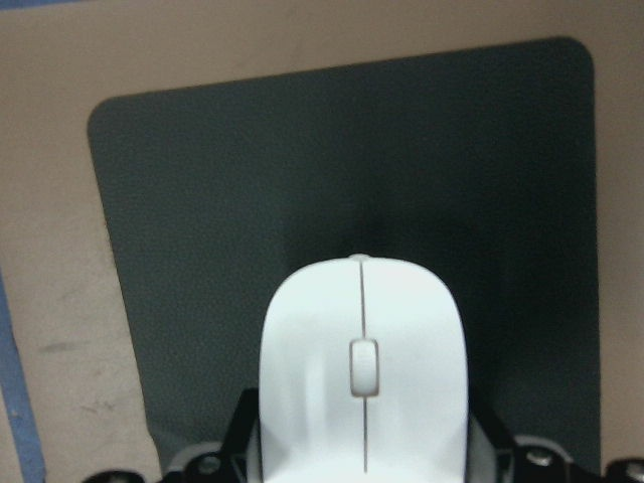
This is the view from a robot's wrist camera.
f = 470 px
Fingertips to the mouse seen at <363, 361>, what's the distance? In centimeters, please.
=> 4.2 cm
